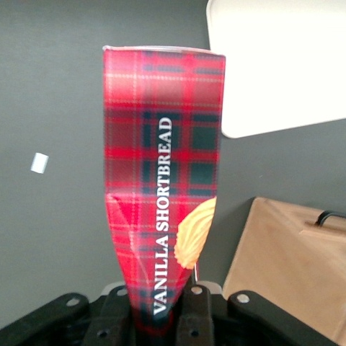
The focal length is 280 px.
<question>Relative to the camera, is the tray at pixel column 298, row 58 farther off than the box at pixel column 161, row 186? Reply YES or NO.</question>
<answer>YES</answer>
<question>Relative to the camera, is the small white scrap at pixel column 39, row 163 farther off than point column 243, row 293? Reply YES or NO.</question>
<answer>YES</answer>
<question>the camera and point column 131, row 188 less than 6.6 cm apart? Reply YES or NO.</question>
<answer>NO</answer>
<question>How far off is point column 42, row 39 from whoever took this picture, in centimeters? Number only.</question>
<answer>48.0</answer>
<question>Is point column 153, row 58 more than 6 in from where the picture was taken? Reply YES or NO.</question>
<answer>NO</answer>
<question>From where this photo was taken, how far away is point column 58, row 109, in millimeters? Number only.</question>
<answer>516</answer>
